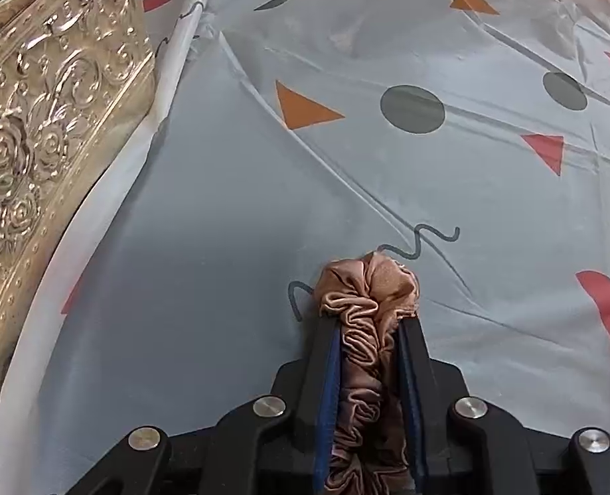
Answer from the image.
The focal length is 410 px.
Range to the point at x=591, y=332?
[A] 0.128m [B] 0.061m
A
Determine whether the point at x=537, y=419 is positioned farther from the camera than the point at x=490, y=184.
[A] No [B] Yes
A
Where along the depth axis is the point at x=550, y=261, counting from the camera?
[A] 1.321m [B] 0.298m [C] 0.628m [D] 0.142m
D
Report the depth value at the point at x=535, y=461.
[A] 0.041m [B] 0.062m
B
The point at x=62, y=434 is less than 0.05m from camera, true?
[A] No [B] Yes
A
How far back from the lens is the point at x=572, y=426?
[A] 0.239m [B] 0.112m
B
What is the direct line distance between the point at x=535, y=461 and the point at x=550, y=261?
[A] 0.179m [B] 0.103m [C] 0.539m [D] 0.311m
B
